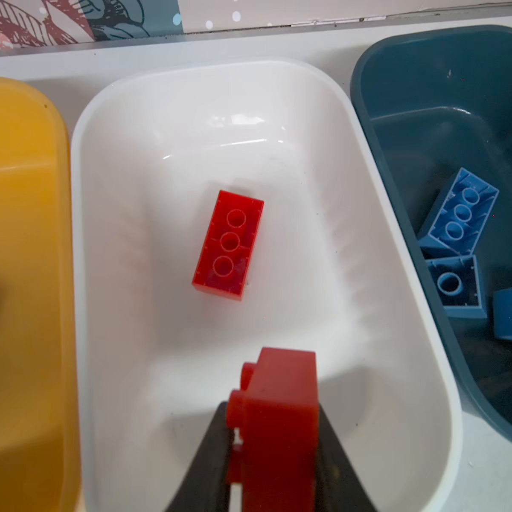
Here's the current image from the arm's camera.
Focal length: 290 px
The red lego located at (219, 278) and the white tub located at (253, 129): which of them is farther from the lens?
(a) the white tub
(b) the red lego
a
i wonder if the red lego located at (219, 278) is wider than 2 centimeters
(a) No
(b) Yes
b
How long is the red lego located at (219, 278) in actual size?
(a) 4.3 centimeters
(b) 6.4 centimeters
b
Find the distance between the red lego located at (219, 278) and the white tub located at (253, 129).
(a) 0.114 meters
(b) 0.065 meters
a
